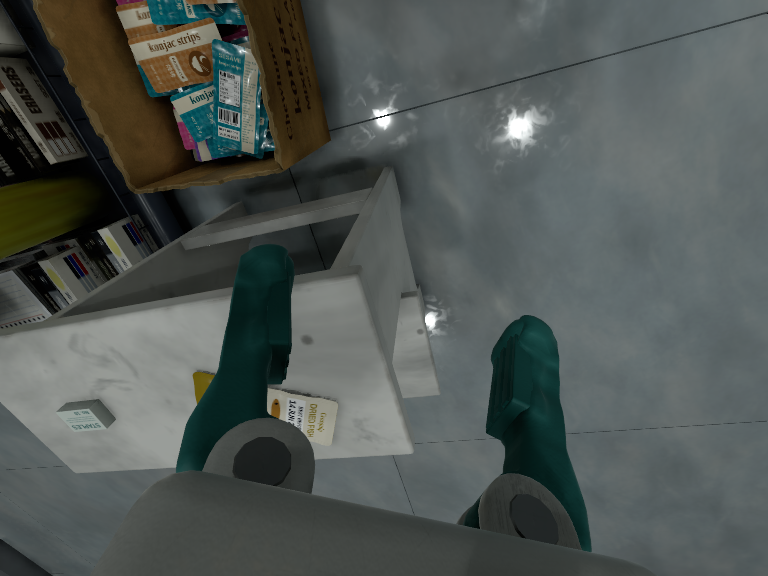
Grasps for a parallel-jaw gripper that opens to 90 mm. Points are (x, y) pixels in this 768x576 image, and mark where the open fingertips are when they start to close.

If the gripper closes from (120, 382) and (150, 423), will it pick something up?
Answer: No

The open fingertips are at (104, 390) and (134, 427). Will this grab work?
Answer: No

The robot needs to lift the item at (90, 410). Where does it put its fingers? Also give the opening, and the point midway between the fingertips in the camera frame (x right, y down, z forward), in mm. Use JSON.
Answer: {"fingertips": [[72, 393], [105, 430]], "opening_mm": 50, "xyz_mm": [-283, 120, 340]}

